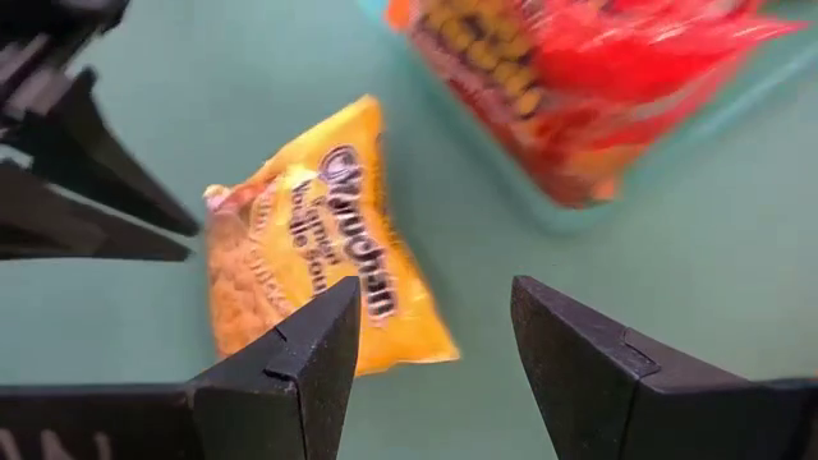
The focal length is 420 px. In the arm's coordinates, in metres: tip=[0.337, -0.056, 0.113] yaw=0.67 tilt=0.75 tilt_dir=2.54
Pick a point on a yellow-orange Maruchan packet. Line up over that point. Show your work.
Yellow-orange Maruchan packet: at (302, 234)
Spot straight below the gripper: (485, 339)
Error right in the picture ≈ -0.078 m
Error up in the picture ≈ 0.045 m
Picture right, in the arm's axes = (cos(yaw), sin(yaw)) = (cos(0.67), sin(0.67)) = (0.784, 0.621)
Picture up, in the arm's axes = (-sin(yaw), cos(yaw)) = (-0.621, 0.784)
Move = error right · picture right + error up · picture up = -0.078 · (0.784, 0.621) + 0.045 · (-0.621, 0.784) = (-0.089, -0.013) m
New position = tip + move = (0.337, -0.056) + (-0.089, -0.013) = (0.248, -0.069) m
Length of the move = √((-0.089)² + (-0.013)²) = 0.090 m
Already lined up (within 0.02 m)? 0.090 ≥ 0.02, so no
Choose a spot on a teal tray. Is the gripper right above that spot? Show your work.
Teal tray: at (785, 59)
Spot straight below the gripper: (485, 339)
Error right in the picture ≈ 0.165 m
Error up in the picture ≈ 0.139 m
Picture right, in the arm's axes = (cos(yaw), sin(yaw)) = (cos(0.67), sin(0.67)) = (0.784, 0.621)
Picture up, in the arm's axes = (-sin(yaw), cos(yaw)) = (-0.621, 0.784)
Move = error right · picture right + error up · picture up = 0.165 · (0.784, 0.621) + 0.139 · (-0.621, 0.784) = (0.043, 0.211) m
New position = tip + move = (0.337, -0.056) + (0.043, 0.211) = (0.380, 0.155) m
Length of the move = √(0.043² + 0.211²) = 0.215 m
Lined up (within 0.02 m)? 0.215 ≥ 0.02, so no
